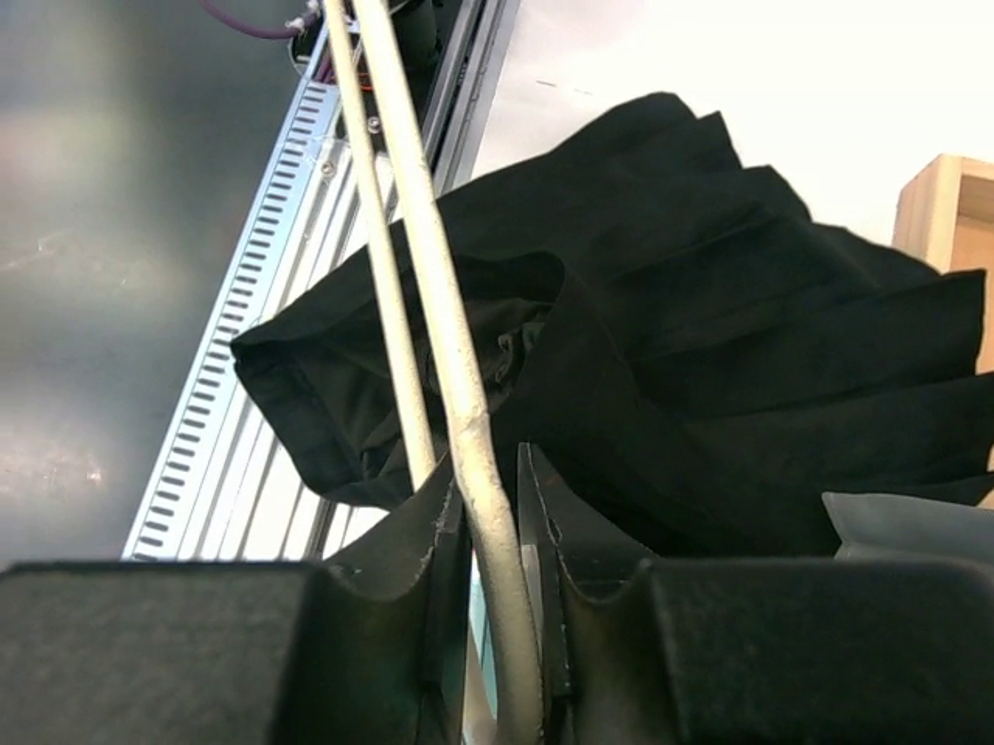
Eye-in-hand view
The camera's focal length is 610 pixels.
Do I correct left or right to get aligned with the black garment located at [716, 357]? Right.
How far off is the black garment located at [716, 357] from whoever took this picture? About 0.356 m.
